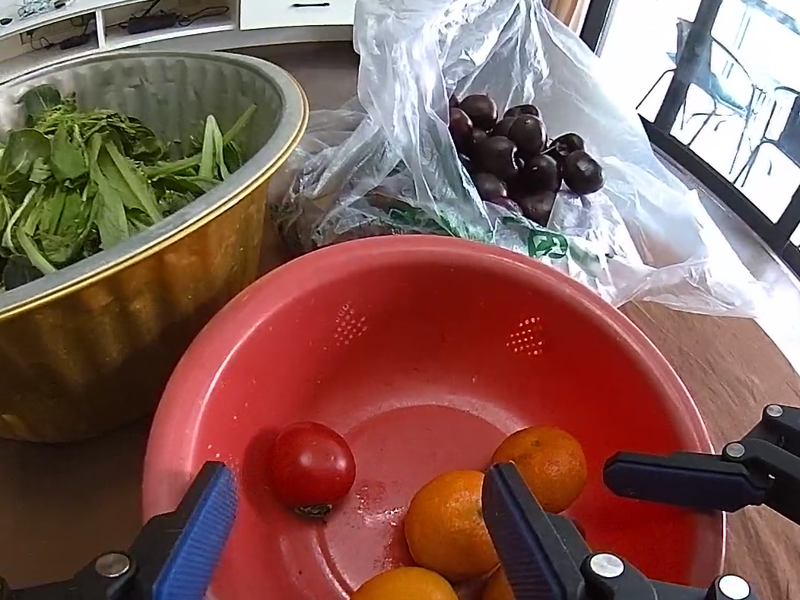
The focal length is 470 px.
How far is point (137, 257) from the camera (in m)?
0.108
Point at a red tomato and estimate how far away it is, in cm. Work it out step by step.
Pixel: (312, 461)
Endpoints: (276, 434), (342, 500)
Span in the image = √((342 - 276)² + (500 - 434)²) = 93 px
Actual span ≈ 3.3 cm
Depth = focal length · actual span / span in the image = 470 · 3.3 / 93 = 16.7 cm
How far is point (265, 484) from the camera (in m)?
0.162
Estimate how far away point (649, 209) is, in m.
0.261
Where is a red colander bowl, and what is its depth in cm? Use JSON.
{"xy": [525, 290], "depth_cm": 18.9}
